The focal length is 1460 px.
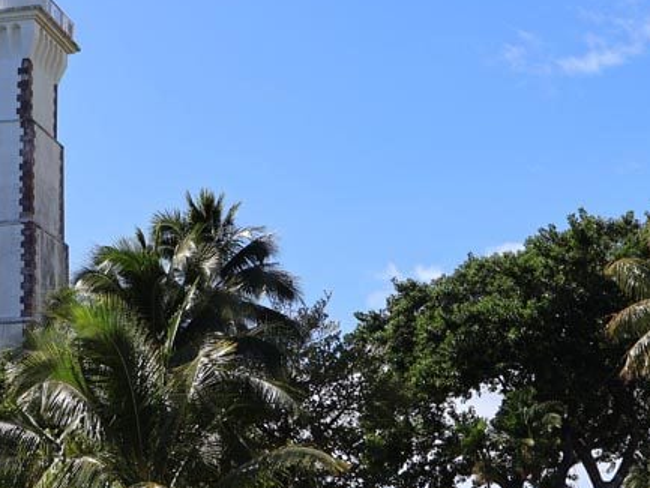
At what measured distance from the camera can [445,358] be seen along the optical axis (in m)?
46.9

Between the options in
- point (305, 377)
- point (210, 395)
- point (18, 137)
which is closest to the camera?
point (210, 395)

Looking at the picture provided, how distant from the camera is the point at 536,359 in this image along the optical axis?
4747 cm

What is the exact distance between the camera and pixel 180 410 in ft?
84.2

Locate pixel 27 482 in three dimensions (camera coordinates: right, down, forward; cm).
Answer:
(-567, 456, 2756)

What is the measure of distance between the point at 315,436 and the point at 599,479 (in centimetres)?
1574

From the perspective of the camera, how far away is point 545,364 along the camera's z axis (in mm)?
47553

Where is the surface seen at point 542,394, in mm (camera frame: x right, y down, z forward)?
(7042, 4889, 48097)

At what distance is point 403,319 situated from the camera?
50411 mm

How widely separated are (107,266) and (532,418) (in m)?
18.7

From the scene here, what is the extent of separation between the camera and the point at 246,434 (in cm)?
2980

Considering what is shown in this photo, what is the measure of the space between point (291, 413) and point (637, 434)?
955 inches

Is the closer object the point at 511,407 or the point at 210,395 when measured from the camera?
the point at 210,395

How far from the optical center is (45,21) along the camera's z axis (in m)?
47.4

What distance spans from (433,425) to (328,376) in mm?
8911

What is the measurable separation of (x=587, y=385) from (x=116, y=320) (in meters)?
26.6

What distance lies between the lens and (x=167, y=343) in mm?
28374

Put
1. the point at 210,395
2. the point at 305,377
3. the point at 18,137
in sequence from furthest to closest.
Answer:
the point at 18,137 → the point at 305,377 → the point at 210,395

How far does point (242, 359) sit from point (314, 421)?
8408 millimetres

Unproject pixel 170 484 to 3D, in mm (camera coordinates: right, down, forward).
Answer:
(-2729, 4237, 25630)

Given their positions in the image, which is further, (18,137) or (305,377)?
(18,137)

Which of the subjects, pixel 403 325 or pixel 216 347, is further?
pixel 403 325

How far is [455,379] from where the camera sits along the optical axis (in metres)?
47.3
